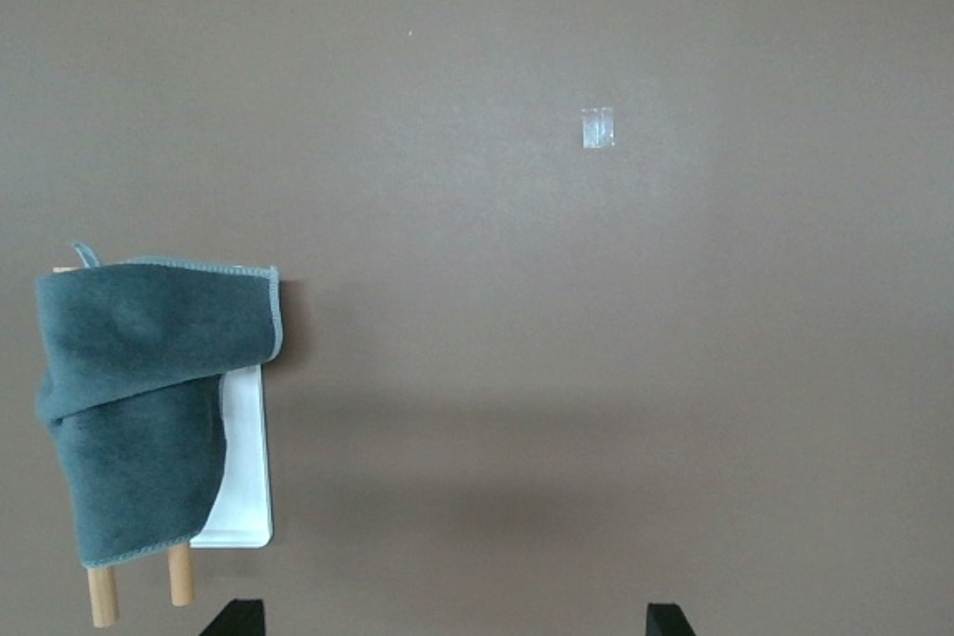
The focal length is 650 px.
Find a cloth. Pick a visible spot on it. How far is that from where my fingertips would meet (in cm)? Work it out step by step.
Where the fingertips would meet: pixel (458, 615), depth ≈ 16.4 cm
Cloth: pixel (145, 336), depth ≈ 41.2 cm
Forward = object depth − fingertip depth = 41.2 − 16.4 = 24.8 cm
Right of the fingertips ≈ -21.7 cm
Down from the fingertips ≈ -8.6 cm
Straight-line distance = √(forward² + right² + down²) = √(24.8² + (-21.7)² + (-8.6)²) = 34.1 cm
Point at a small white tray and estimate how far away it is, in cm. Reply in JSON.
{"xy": [240, 518], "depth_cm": 55.1}
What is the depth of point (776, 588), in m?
0.569
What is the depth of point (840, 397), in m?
0.540
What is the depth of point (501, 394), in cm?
53.9
